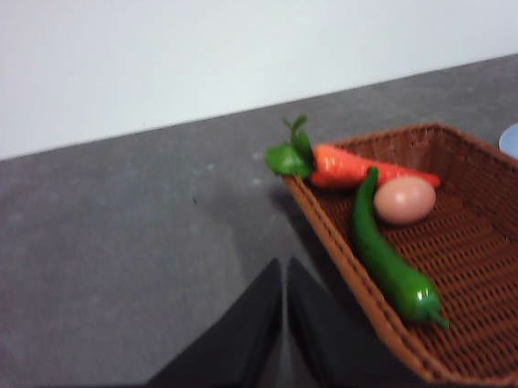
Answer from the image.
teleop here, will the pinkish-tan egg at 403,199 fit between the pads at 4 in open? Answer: Yes
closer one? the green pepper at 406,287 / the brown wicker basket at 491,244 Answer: The green pepper
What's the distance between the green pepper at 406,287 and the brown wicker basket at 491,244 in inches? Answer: About 4.9 in
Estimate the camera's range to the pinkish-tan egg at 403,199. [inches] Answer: About 14.5 in
